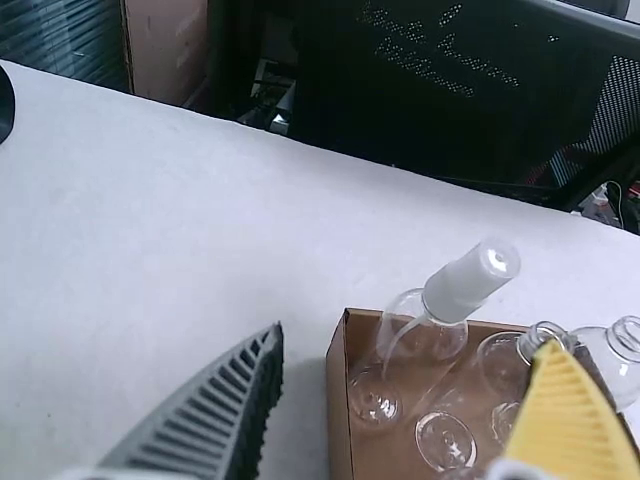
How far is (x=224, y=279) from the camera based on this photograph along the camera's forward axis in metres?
0.34

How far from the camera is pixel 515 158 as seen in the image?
62.6cm

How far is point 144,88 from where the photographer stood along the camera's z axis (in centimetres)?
122.0

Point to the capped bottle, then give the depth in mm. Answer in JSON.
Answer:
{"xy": [440, 311], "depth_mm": 204}

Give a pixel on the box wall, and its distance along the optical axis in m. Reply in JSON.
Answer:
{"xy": [339, 401], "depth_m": 0.246}

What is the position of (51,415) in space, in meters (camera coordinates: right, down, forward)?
(-0.146, 0.094, 0.246)

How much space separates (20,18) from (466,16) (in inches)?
30.77

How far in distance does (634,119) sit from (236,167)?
48.8cm

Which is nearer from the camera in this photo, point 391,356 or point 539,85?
point 391,356

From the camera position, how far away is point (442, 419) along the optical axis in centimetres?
28.1

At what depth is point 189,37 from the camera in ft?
4.63

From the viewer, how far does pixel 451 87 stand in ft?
1.83

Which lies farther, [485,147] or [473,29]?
[485,147]

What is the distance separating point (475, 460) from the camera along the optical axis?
266 millimetres

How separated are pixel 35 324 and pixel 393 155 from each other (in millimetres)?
510

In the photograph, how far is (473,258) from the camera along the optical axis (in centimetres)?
17.8

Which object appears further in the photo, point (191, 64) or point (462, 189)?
point (191, 64)

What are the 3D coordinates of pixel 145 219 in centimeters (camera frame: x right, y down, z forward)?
(-14.0, -1.8, 36.3)

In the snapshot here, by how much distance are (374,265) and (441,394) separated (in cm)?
12.4
